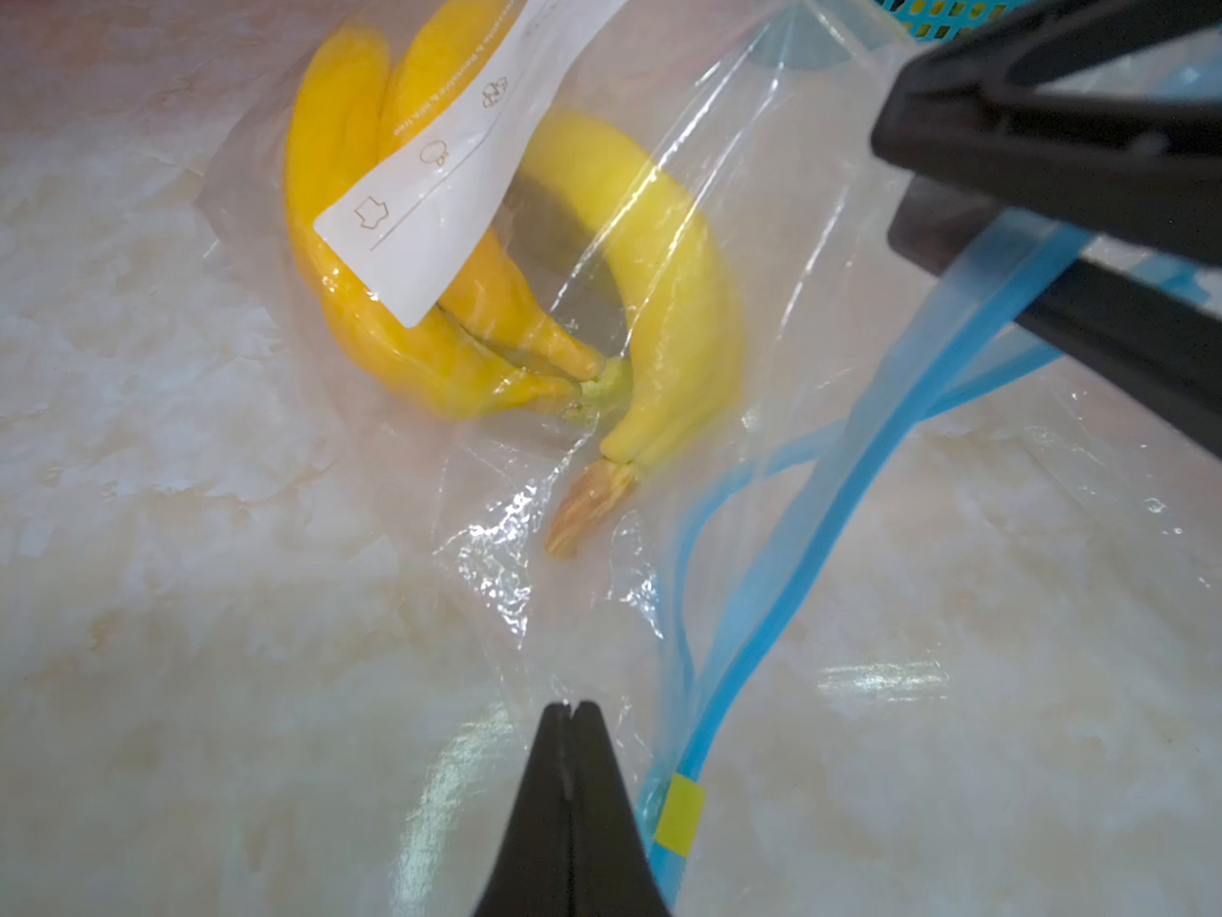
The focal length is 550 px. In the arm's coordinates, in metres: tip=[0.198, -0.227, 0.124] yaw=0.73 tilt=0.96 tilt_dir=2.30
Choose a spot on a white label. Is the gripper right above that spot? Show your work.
White label: pixel (405, 228)
Where the gripper would land: (573, 731)
Error right in the image ≈ -0.047 m
Error up in the image ≈ 0.117 m
Image right, in the arm's axes = (cos(yaw), sin(yaw)) = (cos(0.73), sin(0.73)) = (0.745, 0.667)
Image up, in the arm's axes = (-sin(yaw), cos(yaw)) = (-0.667, 0.745)
Move = error right × image right + error up × image up = -0.047 × (0.745, 0.667) + 0.117 × (-0.667, 0.745) = (-0.113, 0.056) m
New position = tip + move = (0.198, -0.227) + (-0.113, 0.056) = (0.085, -0.171) m
Distance to move = √((-0.113)² + 0.056²) = 0.126 m
Lined up (within 0.02 m)? 0.126 ≥ 0.02, so no
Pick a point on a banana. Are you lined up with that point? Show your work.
Banana: pixel (432, 363)
Where the gripper would land: (573, 731)
Error right in the image ≈ -0.045 m
Error up in the image ≈ 0.098 m
Image right, in the arm's axes = (cos(yaw), sin(yaw)) = (cos(0.73), sin(0.73)) = (0.745, 0.667)
Image up, in the arm's axes = (-sin(yaw), cos(yaw)) = (-0.667, 0.745)
Move = error right × image right + error up × image up = -0.045 × (0.745, 0.667) + 0.098 × (-0.667, 0.745) = (-0.099, 0.043) m
New position = tip + move = (0.198, -0.227) + (-0.099, 0.043) = (0.099, -0.184) m
Distance to move = √((-0.099)² + 0.043²) = 0.108 m
Lined up (within 0.02 m)? 0.108 ≥ 0.02, so no
